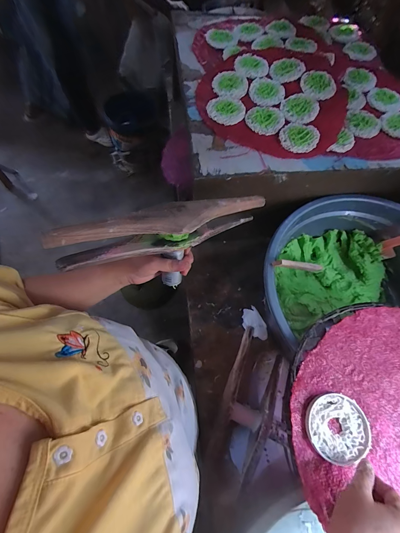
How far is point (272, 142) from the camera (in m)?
0.559
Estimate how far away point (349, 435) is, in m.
0.363
